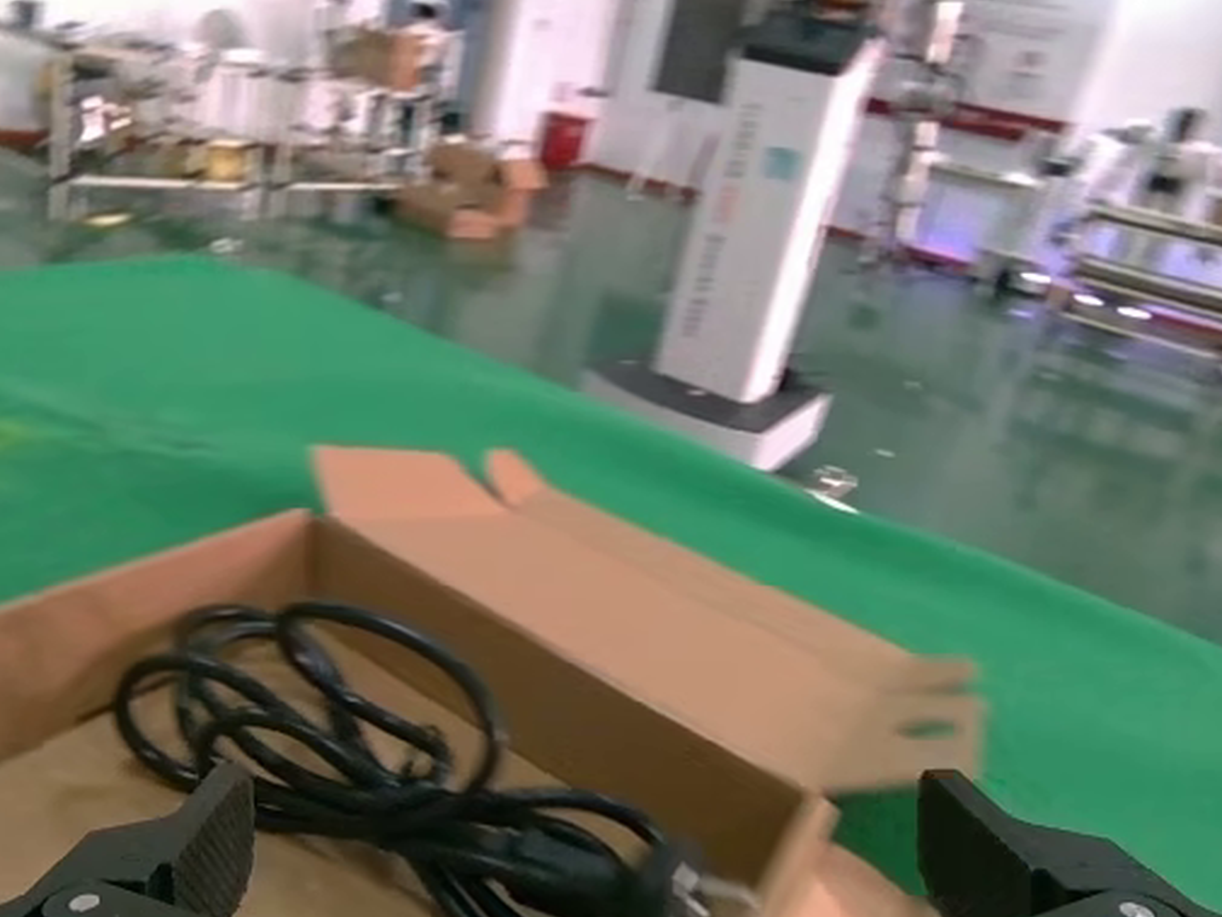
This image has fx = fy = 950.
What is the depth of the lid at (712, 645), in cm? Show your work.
Real span ≈ 30.6 cm
Edge pixels: (314, 461), (973, 766)
Span in pixels = sqrt((973 - 314)^2 + (766 - 461)^2) = 726 px
Distance = focal length * real span / span in pixels = 950 * 30.6 / 726 = 40.0 cm
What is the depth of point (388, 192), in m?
5.22
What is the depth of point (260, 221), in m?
4.54
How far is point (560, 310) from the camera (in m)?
3.95
